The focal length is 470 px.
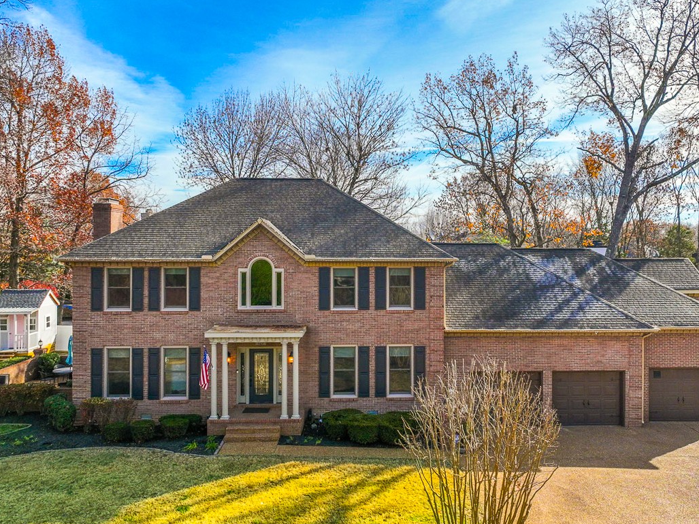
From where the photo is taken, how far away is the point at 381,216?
17239 millimetres

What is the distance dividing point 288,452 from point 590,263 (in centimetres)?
1447

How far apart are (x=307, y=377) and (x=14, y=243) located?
23.0 meters

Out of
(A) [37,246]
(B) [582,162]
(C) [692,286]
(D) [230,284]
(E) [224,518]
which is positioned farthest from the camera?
(B) [582,162]

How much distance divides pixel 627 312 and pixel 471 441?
1167 centimetres

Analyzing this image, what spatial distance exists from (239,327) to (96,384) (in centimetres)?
511

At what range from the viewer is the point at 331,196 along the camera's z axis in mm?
18235

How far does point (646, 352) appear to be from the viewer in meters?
16.1

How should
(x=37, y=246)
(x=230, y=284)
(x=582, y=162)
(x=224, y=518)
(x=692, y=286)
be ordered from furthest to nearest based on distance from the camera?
(x=582, y=162) → (x=37, y=246) → (x=692, y=286) → (x=230, y=284) → (x=224, y=518)

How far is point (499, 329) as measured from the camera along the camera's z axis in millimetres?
15743

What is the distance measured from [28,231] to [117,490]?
2350cm

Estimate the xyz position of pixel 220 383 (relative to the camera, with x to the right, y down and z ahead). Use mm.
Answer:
(-4249, 4008, 16036)

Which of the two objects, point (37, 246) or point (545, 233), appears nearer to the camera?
point (37, 246)

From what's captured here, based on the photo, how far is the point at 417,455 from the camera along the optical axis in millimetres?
8103

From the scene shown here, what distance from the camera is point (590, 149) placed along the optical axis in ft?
94.0

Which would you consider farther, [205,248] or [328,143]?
[328,143]

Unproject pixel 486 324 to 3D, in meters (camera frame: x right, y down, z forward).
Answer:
(4.64, 2.11, 15.98)

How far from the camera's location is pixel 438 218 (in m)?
56.7

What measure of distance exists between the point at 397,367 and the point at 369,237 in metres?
4.49

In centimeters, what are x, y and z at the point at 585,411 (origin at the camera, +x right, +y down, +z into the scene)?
(804, 506, 1611)

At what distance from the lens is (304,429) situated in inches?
598

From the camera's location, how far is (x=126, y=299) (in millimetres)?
15947

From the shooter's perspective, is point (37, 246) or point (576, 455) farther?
point (37, 246)
